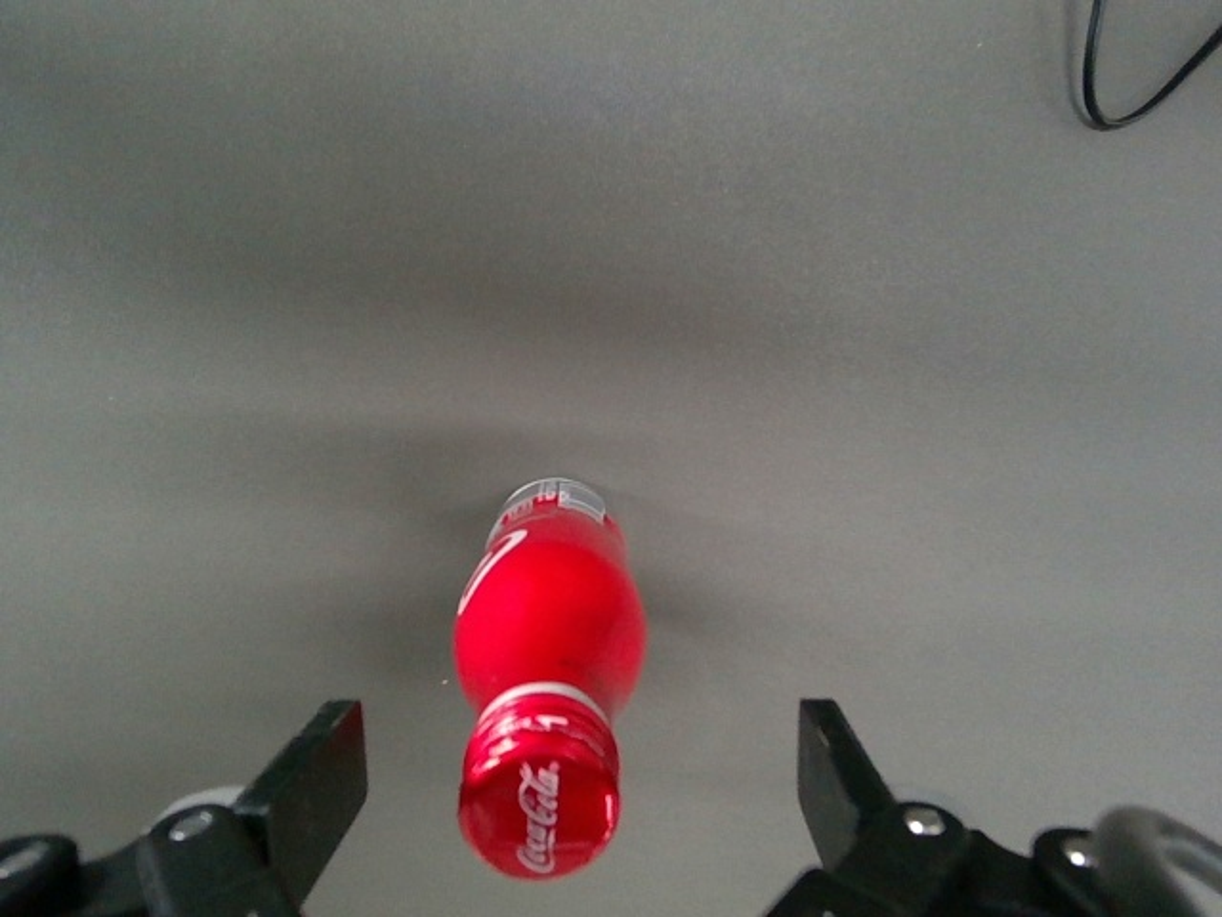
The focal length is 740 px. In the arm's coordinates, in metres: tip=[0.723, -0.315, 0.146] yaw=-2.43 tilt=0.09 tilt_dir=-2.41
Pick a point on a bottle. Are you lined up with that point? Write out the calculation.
Bottle: at (547, 621)
Going straight down, the gripper lands at: (573, 712)
Error right in the image ≈ -0.005 m
Error up in the image ≈ 0.014 m
Image right, in the arm's axes = (cos(yaw), sin(yaw)) = (cos(-2.43), sin(-2.43)) = (-0.757, -0.653)
Image up, in the arm's axes = (-sin(yaw), cos(yaw)) = (0.653, -0.757)
Move = error right · image right + error up · image up = -0.005 · (-0.757, -0.653) + 0.014 · (0.653, -0.757) = (0.013, -0.007) m
New position = tip + move = (0.723, -0.315) + (0.013, -0.007) = (0.736, -0.322) m
Length of the move = √(0.013² + (-0.007)²) = 0.015 m
Lined up (within 0.02 m)? 0.015 < 0.02, so yes
